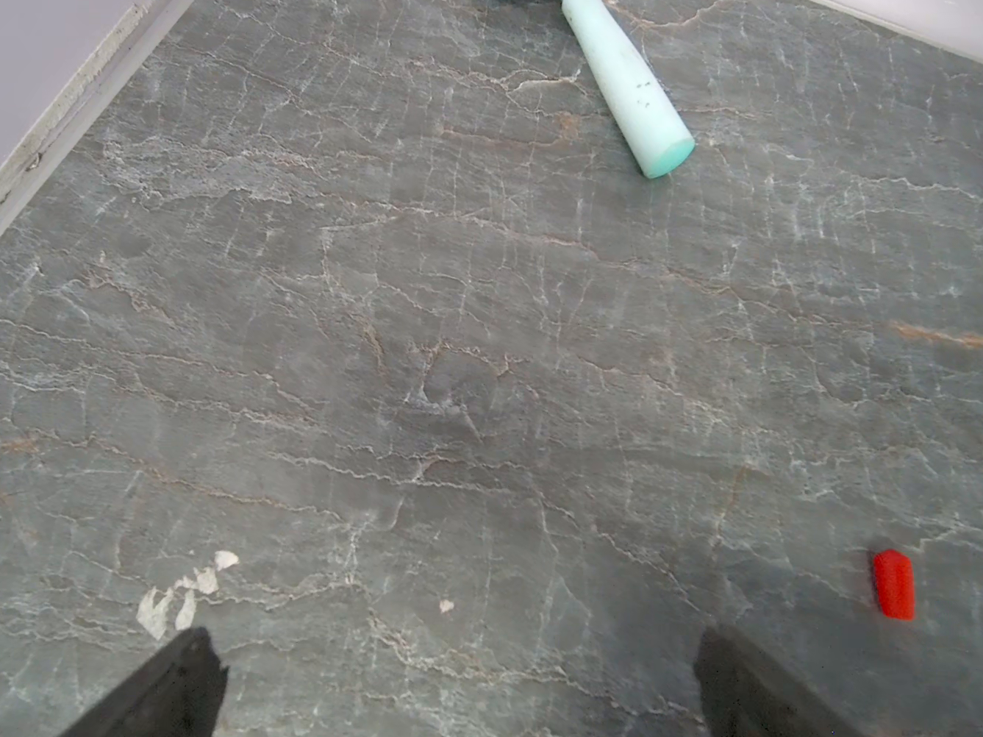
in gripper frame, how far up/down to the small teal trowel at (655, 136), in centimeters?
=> 7.7 cm up
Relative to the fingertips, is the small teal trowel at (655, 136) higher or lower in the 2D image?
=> Higher
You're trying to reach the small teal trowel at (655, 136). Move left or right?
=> Right
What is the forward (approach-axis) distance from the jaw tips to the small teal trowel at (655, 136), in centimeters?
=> Roughly 20.3 cm
